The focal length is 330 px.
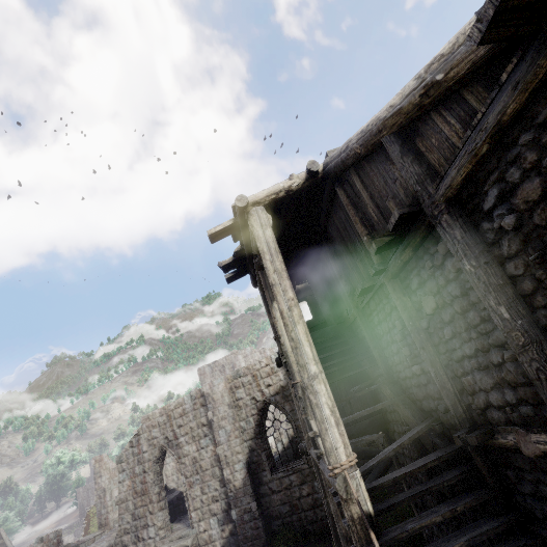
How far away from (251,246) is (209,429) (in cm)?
1330

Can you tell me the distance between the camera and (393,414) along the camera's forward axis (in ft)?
28.4

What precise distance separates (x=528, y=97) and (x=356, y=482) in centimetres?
530

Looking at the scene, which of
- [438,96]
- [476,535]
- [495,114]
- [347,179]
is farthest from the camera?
[347,179]

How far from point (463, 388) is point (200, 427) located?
15.9m

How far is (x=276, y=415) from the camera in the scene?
2321 centimetres

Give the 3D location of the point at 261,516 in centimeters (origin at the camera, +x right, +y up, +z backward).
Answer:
(-51, -1073, -1567)

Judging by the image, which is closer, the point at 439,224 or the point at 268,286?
the point at 439,224

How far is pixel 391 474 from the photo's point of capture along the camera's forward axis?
576 centimetres

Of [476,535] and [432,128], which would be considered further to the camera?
[476,535]

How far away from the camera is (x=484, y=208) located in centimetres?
357

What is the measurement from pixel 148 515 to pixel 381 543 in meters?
17.9

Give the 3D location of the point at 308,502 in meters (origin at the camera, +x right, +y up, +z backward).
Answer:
(1.57, -9.86, -15.13)

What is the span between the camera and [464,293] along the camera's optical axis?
439cm

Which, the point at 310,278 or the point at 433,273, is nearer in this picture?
the point at 433,273

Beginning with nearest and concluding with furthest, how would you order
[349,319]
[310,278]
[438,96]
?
1. [438,96]
2. [349,319]
3. [310,278]

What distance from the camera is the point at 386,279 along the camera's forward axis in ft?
20.8

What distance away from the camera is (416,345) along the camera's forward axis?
5968 millimetres

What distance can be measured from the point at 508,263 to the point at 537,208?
734 mm

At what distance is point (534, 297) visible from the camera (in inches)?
129

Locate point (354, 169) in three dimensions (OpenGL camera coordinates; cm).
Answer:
(163, 209, -645)

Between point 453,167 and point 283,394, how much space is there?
48.5 ft

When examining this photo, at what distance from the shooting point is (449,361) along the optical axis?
5.29 metres
